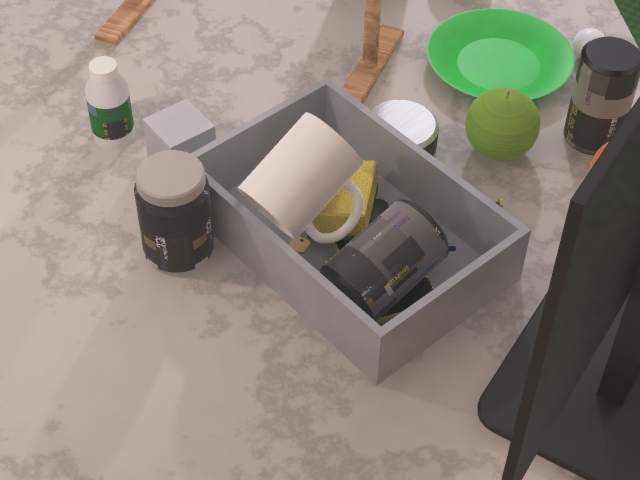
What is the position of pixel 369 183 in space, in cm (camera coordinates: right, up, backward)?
(5.1, 5.8, -119.9)

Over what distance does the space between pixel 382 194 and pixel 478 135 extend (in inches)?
4.82

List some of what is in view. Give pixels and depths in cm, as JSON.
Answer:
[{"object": "plate", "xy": [500, 52], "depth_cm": 141.8}]

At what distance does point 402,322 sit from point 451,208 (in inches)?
7.62

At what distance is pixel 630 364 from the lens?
102.0 cm

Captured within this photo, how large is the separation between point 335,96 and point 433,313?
30.2cm

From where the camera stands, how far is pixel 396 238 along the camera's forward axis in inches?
43.01

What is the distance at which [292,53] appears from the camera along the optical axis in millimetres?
1419

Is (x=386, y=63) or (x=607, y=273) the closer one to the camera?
(x=607, y=273)

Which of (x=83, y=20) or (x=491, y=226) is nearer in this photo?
(x=491, y=226)

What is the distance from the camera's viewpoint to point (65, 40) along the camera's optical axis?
143.1 cm

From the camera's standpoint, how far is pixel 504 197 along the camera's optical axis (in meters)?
1.258

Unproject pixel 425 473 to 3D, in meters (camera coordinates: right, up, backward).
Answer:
(0.094, -0.207, -1.028)

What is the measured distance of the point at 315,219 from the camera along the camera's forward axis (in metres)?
1.173

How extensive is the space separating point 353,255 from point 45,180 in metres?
0.385

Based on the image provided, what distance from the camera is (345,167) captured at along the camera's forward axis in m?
1.120

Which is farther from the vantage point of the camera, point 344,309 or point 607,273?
point 344,309

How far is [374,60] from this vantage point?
1374mm
